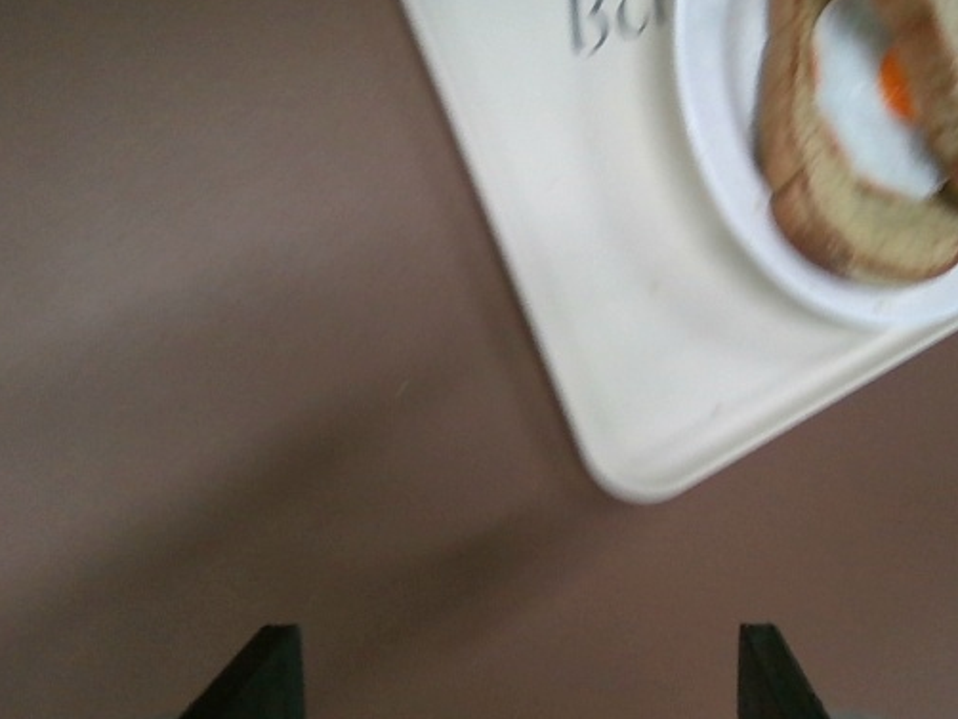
(1) How far in front of the end effector tip, along its axis, is the tray located at column 602, row 279?
Solution: 15.1 centimetres
(2) Checking alignment with the tray located at column 602, row 279: does the arm go left or right?
Solution: right
